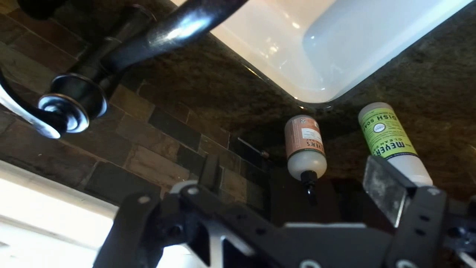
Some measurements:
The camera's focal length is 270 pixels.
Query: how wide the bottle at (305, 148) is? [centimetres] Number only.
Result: 6.4
